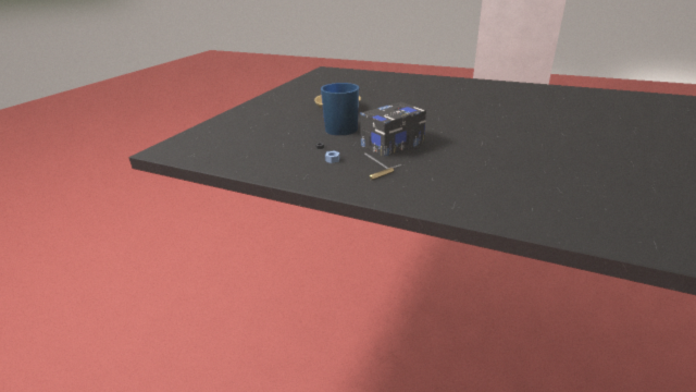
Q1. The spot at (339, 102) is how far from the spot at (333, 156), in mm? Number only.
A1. 152

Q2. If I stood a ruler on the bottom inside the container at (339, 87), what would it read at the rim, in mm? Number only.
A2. 94

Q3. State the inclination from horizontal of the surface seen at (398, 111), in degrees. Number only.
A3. 1

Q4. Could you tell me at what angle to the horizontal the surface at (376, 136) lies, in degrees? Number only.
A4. 90

